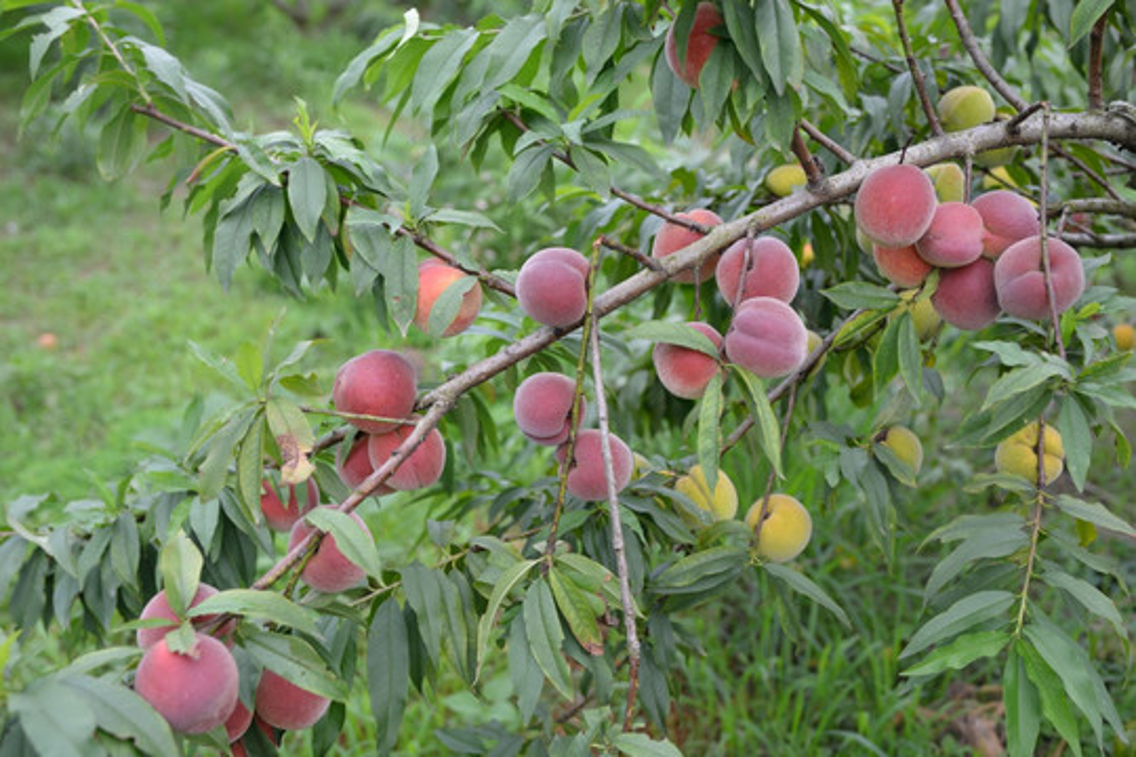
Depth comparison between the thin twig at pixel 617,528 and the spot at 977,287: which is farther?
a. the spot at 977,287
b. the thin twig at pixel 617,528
a

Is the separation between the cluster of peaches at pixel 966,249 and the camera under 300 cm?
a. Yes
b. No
a

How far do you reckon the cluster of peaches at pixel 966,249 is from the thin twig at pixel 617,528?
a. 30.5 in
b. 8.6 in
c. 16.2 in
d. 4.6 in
c

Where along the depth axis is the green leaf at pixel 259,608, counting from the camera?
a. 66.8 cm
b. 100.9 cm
b

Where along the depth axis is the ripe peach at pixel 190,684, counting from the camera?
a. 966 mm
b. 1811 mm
a

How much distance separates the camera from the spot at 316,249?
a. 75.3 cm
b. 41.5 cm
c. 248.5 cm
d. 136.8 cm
d

